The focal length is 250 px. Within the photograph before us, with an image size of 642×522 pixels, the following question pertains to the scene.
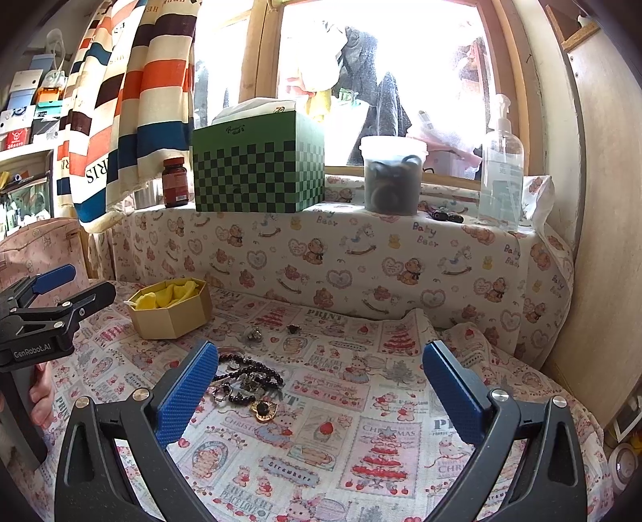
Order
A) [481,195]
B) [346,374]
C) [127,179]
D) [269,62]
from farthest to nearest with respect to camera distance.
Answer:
1. [269,62]
2. [127,179]
3. [481,195]
4. [346,374]

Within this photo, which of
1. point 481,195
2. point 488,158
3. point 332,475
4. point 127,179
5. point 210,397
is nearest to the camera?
point 332,475

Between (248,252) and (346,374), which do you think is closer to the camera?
(346,374)

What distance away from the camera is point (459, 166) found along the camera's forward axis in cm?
42.2

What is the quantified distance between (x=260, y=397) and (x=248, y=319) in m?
0.147

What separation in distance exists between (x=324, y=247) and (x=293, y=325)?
0.114 m

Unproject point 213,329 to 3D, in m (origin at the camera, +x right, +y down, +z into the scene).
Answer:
(-0.141, 0.077, 0.295)

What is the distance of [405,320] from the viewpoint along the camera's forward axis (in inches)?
12.36

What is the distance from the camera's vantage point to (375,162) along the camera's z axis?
0.979ft

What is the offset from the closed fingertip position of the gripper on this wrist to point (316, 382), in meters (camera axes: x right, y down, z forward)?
(-0.006, 0.072, 0.095)

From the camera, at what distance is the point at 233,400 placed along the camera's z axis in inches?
7.55

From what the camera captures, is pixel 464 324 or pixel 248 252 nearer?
pixel 464 324

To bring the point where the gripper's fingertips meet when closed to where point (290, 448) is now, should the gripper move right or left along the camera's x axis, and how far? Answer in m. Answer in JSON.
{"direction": "left", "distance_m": 0.025}

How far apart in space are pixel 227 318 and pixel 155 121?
0.395 metres

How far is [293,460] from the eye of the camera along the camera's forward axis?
0.140 metres

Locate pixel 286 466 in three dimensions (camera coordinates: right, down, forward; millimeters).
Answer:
(-25, 140, 135)

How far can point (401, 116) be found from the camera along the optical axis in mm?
642

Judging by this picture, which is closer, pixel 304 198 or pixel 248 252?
pixel 304 198

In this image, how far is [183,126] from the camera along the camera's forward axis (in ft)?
1.250

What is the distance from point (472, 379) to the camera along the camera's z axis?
0.071 metres

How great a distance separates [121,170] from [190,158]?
15.5 centimetres

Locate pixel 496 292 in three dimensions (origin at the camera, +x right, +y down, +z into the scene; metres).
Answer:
(0.245, 0.030, 0.282)

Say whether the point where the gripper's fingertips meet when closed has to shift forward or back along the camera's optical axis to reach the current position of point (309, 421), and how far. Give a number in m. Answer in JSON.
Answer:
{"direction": "forward", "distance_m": 0.049}

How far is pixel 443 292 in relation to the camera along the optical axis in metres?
0.306

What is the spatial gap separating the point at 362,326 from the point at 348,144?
0.652 metres

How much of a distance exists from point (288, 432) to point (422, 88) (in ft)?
3.226

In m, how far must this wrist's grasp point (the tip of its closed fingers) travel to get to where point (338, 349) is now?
0.154
